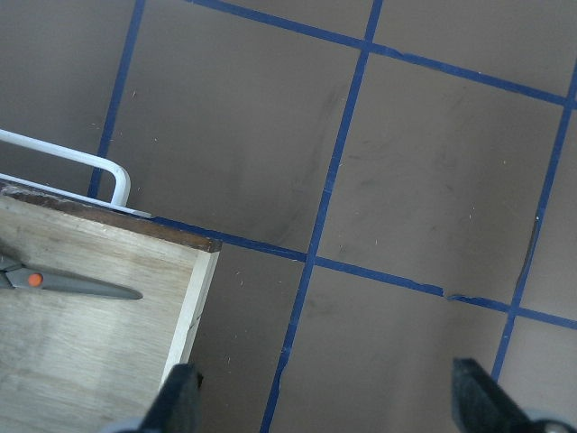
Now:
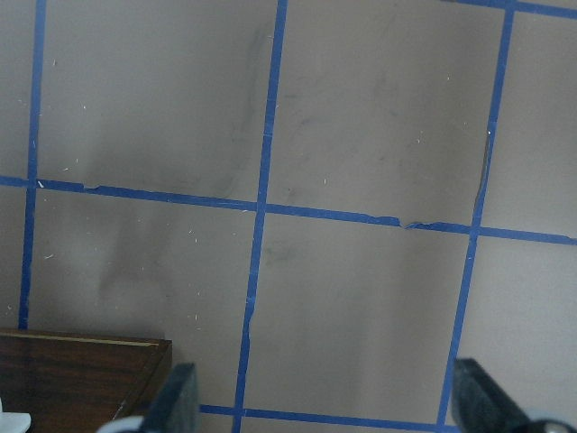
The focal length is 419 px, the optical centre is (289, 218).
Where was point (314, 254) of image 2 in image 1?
[355, 313]
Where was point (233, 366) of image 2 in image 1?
[258, 416]
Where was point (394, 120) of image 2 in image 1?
[449, 193]
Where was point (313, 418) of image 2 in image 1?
out of view
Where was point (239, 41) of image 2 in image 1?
[314, 100]
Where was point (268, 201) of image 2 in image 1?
[318, 254]
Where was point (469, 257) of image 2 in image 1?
[505, 336]
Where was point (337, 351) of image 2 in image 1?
[364, 414]
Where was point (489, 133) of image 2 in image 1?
[537, 218]
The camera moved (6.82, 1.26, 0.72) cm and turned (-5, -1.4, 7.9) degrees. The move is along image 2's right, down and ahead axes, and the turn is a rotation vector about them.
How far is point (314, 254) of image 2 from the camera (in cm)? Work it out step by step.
In image 1: (355, 313)
Lens distortion: small
With the camera's turn undone = (355, 313) rotated by (5, 1.4, -7.9) degrees = (374, 265)
Disparity in x = 374 - 314 = 60 px
Pixels from centre = 374 - 289 = 85 px
Depth = (focal length · move right - pixels from centre · move ahead) / disparity = (419 · 6.82 - 85 · 0.72) / 60 = (2857.58 - 61.2) / 60 = 2796.38 / 60 = 46.6 cm
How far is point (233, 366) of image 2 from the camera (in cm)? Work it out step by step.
In image 1: (258, 416)
Lens distortion: small
With the camera's turn undone = (258, 416) rotated by (5, 1.4, -7.9) degrees = (293, 374)
Disparity in x = 293 - 233 = 60 px
Pixels from centre = 293 - 289 = 4 px
Depth = (focal length · move right - pixels from centre · move ahead) / disparity = (419 · 6.82 - 4 · 0.72) / 60 = (2857.58 - 2.88) / 60 = 2854.7 / 60 = 47.6 cm
